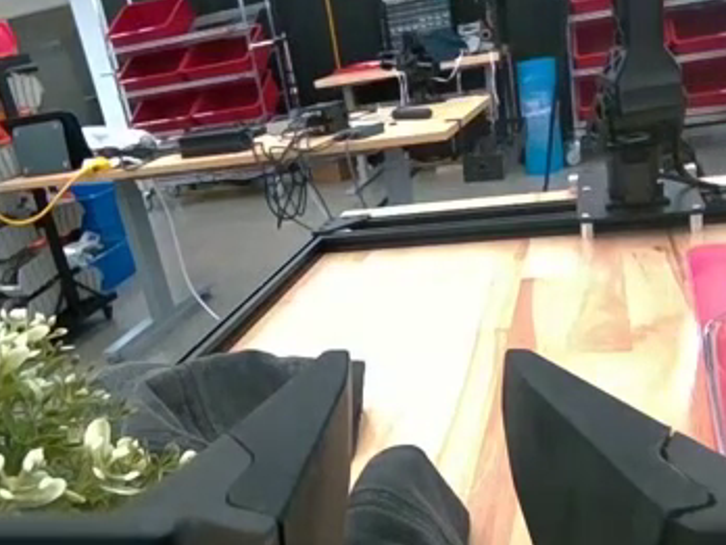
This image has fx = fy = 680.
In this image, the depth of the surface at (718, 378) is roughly 0.335 m.
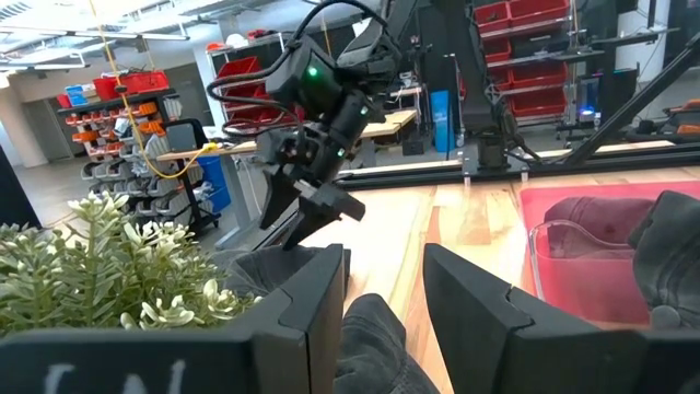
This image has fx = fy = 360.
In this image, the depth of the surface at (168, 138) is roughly 2.789 m.
